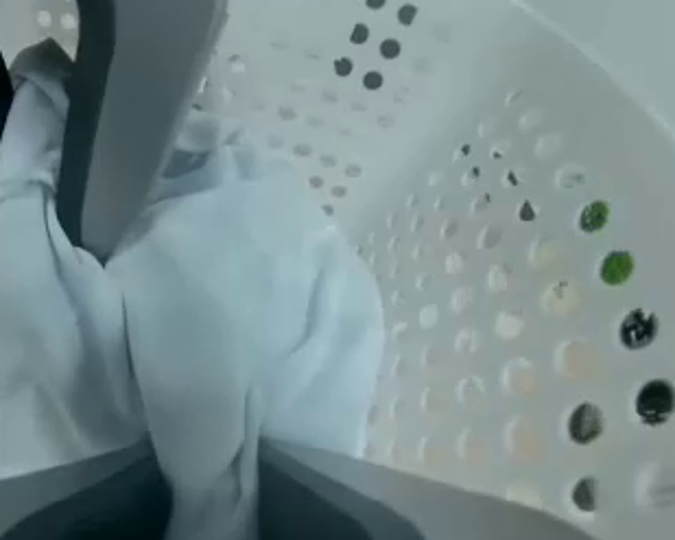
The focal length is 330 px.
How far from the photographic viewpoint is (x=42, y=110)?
0.169ft

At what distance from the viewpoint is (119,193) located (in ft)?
0.188

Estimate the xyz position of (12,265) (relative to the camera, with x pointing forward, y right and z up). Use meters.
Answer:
(0.061, -0.087, 0.001)

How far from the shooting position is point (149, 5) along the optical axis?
0.034 m

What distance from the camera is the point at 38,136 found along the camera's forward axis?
5.0 centimetres

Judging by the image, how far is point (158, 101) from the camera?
46 mm

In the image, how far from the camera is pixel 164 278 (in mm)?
86

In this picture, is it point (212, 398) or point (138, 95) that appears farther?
point (212, 398)

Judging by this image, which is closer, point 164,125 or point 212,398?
point 164,125

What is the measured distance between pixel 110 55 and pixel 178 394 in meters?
0.081

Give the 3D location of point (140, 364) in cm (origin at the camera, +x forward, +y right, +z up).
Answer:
(7.8, -5.3, -2.7)

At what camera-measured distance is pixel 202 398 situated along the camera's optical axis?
80mm

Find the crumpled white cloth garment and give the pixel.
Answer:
[250, 304]

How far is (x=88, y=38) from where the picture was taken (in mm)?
35

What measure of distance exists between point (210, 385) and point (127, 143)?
0.214 feet

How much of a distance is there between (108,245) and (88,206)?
2.5 centimetres

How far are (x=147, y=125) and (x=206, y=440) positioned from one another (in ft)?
0.260
